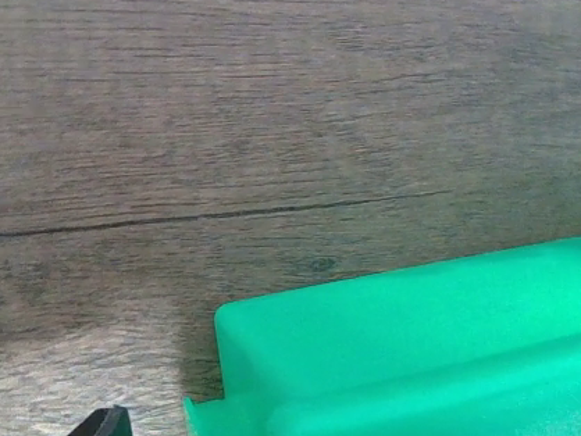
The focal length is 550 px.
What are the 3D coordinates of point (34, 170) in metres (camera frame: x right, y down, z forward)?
(-0.052, -0.010, 0.107)

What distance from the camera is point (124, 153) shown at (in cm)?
11.3

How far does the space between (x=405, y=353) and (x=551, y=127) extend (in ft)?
0.308

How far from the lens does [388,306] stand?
10.9cm

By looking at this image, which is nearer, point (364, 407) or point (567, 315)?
point (364, 407)

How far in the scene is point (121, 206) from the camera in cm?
11.3

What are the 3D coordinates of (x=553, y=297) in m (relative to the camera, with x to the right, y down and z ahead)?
(0.048, 0.015, 0.104)

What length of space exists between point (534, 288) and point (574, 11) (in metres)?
0.081

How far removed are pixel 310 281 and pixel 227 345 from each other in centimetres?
2.8

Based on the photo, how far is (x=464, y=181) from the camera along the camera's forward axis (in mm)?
142

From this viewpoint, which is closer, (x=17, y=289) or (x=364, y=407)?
(x=364, y=407)

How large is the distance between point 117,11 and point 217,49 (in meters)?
0.022

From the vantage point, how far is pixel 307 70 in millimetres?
125

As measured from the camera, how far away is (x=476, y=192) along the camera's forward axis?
14.3 cm

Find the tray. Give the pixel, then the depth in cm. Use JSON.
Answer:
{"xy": [413, 361], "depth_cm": 8.1}

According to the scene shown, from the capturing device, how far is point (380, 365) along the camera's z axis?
0.081m

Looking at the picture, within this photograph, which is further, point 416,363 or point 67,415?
point 67,415

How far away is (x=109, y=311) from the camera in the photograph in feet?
0.373
